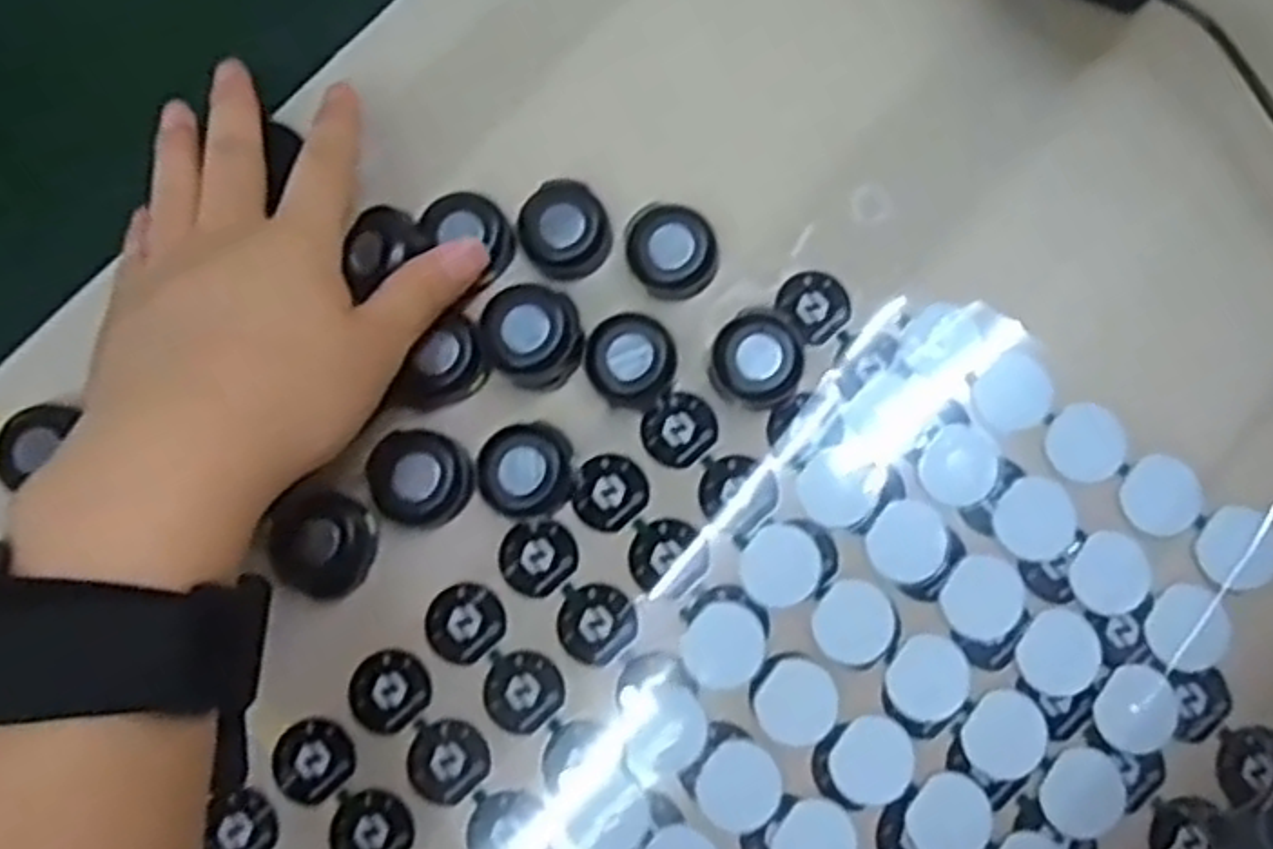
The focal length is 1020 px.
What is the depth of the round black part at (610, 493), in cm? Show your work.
Endpoints: (571, 494), (649, 494)
Actual span ≈ 2.4 cm
Span in the image = 649 - 571 = 78 px
Depth = focal length * actual span / span in the image = 1020 * 2.4 / 78 = 31.4 cm
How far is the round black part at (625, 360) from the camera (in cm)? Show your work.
Endpoints: (631, 312), (631, 408)
Actual span ≈ 3.0 cm
Span in the image = 408 - 312 = 96 px
Depth = focal length * actual span / span in the image = 1020 * 3.0 / 96 = 31.9 cm
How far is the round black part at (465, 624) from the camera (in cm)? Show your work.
Endpoints: (464, 583), (464, 665)
Actual span ≈ 2.5 cm
Span in the image = 665 - 583 = 82 px
Depth = focal length * actual span / span in the image = 1020 * 2.5 / 82 = 31.1 cm
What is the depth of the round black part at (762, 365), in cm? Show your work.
Endpoints: (758, 311), (758, 408)
Actual span ≈ 3.1 cm
Span in the image = 408 - 311 = 97 px
Depth = focal length * actual span / span in the image = 1020 * 3.1 / 97 = 32.6 cm
